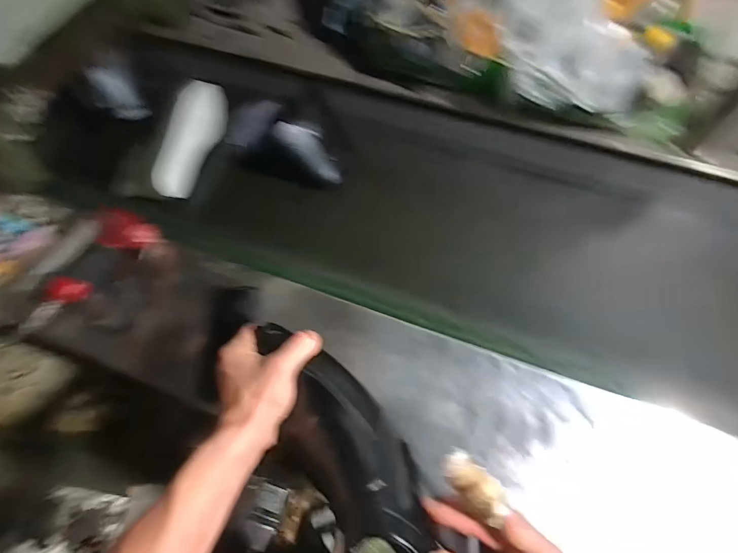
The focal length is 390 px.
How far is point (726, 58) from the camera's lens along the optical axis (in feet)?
2.079

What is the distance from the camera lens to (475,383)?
21.96 inches

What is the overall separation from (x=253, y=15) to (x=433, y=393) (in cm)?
88.6

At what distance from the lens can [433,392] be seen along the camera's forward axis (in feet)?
1.796

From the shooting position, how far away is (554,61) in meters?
0.636

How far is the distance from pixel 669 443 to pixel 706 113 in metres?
0.559

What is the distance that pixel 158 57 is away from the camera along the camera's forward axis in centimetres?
80.9

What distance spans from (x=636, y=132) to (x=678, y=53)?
13.4 centimetres

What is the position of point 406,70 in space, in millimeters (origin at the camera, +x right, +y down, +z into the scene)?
(71, -395, 741)

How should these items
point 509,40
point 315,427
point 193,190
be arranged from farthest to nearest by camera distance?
point 193,190
point 509,40
point 315,427

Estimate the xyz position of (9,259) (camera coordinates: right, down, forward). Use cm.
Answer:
(-63.6, -3.1, 68.4)

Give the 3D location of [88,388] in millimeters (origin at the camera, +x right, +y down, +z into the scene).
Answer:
(-754, 302, 1041)

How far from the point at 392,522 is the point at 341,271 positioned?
50.3cm

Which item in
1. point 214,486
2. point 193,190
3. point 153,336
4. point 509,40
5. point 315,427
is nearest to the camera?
point 214,486

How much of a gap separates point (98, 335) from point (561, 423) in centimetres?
72.0

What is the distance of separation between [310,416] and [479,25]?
2.229ft

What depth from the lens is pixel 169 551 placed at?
26.5 centimetres

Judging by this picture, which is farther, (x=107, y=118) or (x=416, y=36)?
(x=107, y=118)

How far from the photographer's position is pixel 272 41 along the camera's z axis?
88.2cm

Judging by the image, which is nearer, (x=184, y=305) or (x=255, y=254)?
(x=184, y=305)

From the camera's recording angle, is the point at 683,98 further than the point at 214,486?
Yes

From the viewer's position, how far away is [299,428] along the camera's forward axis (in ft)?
1.170

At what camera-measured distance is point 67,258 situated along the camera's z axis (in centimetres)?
64.0
